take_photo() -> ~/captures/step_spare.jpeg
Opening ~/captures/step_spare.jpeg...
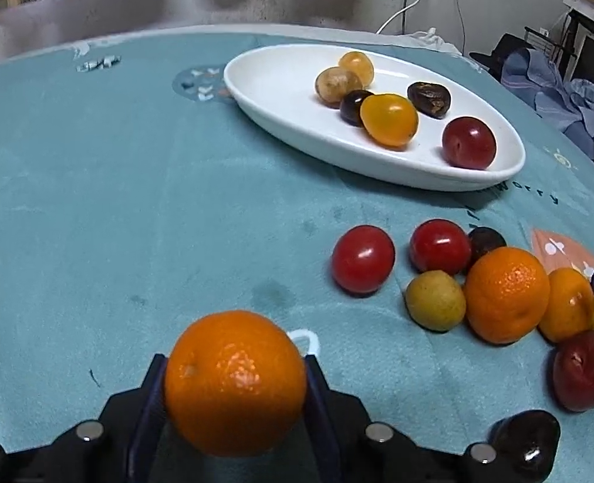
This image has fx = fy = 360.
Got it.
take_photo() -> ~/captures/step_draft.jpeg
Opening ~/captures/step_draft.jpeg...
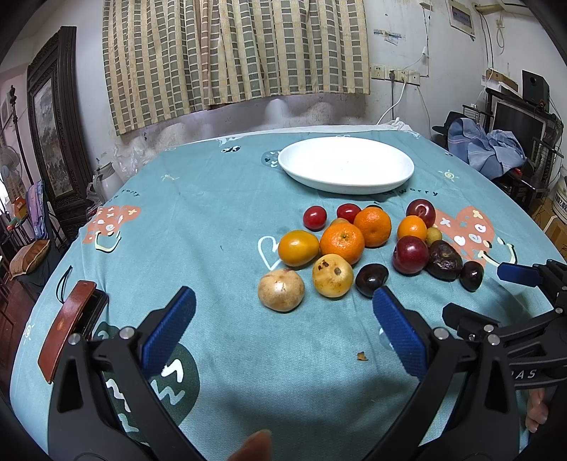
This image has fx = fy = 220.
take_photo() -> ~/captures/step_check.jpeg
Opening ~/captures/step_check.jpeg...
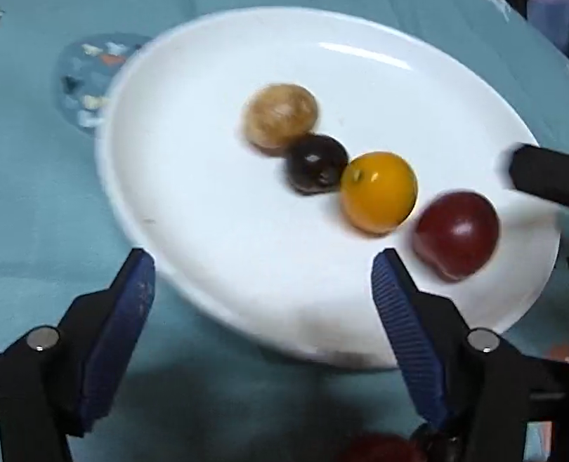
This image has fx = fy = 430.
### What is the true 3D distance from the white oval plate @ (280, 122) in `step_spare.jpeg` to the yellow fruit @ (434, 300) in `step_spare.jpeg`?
Just about 128 mm.

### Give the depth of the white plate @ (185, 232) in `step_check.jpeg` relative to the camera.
Looks like 188 mm.

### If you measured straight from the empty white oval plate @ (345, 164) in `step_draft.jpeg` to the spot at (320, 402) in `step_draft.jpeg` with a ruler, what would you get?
approx 405 mm

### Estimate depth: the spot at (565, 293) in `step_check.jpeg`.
214 mm.

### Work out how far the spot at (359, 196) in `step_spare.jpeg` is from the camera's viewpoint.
The depth is 210 mm.

